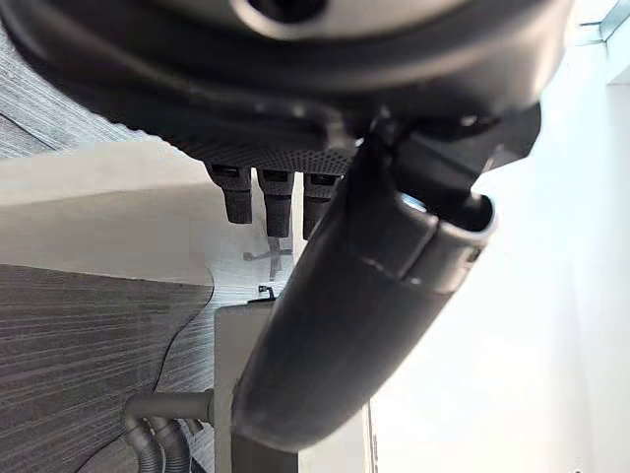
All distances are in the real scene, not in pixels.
Q1. Find the distance between the spot at pixel x=228, y=91 and the spot at pixel x=68, y=37.
A1. 21 millimeters

Q2. Find the distance between the spot at pixel x=290, y=281 and the spot at pixel x=346, y=190.
A2. 26 millimeters

Q3. Find the distance between the spot at pixel x=174, y=448 and the spot at pixel x=442, y=146.
[A] 220 millimeters [B] 848 millimeters [C] 432 millimeters [D] 112 millimeters
A3. [B] 848 millimeters

Q4. Work out how far the spot at pixel x=273, y=317 is from the camera's viewpoint.
[A] 75 millimeters [B] 54 millimeters [C] 38 millimeters
A4. [A] 75 millimeters

Q5. From this vantage point, how far off is the spot at pixel x=290, y=281?
[A] 142 millimeters [B] 279 millimeters [C] 73 millimeters
A5. [C] 73 millimeters

